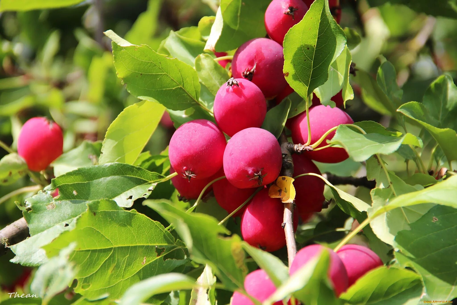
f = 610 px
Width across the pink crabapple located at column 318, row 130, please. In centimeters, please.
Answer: About 2.6 cm across.
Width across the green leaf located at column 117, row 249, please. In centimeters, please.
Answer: About 3.7 cm across.
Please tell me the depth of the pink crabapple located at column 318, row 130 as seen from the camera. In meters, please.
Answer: Approximately 0.261 m.
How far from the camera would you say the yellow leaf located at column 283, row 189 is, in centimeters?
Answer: Somewhere near 24.7 cm.
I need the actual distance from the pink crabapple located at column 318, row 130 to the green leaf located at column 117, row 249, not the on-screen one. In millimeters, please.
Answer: Roughly 98 mm.
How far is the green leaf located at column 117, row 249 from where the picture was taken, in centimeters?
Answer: I'd say 24.8 cm.
